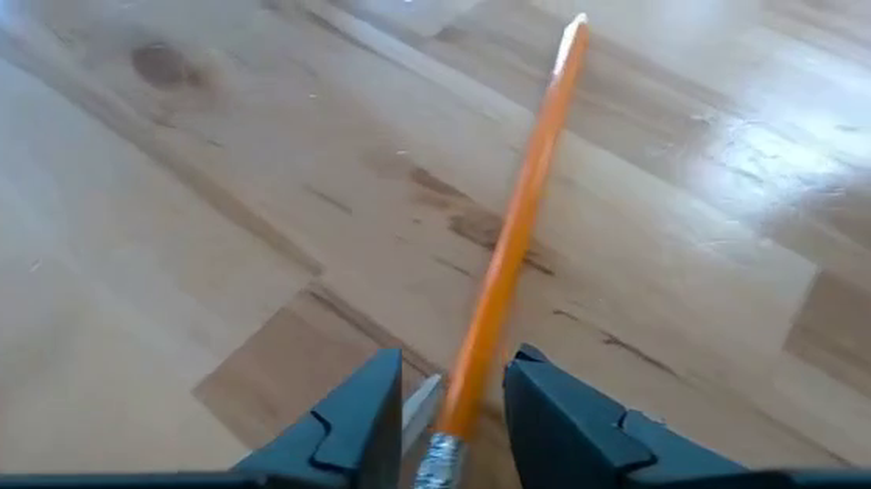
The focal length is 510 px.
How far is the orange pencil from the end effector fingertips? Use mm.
22
